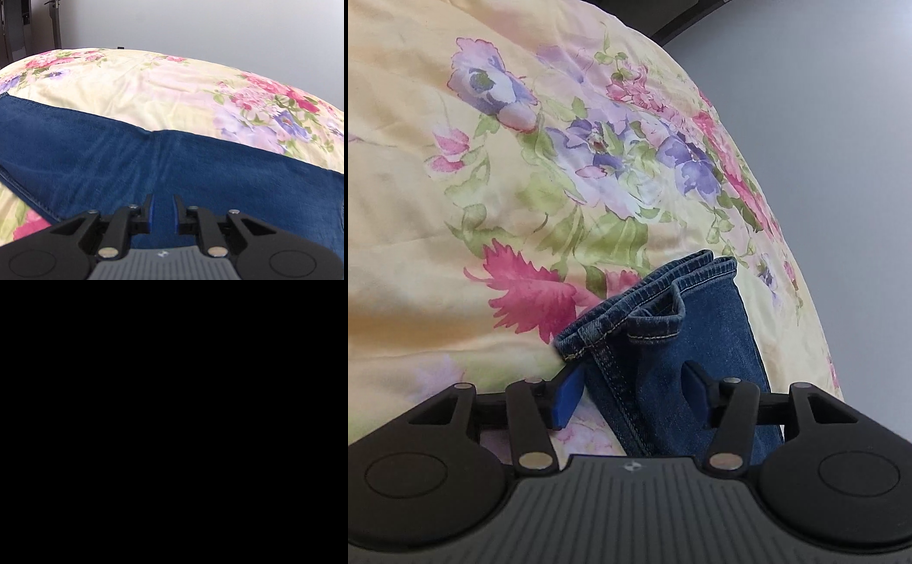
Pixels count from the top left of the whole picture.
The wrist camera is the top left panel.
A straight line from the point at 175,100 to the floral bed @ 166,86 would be 0.068 metres long.
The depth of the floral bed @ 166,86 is 0.428 metres.
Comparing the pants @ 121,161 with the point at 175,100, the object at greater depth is the point at 175,100.
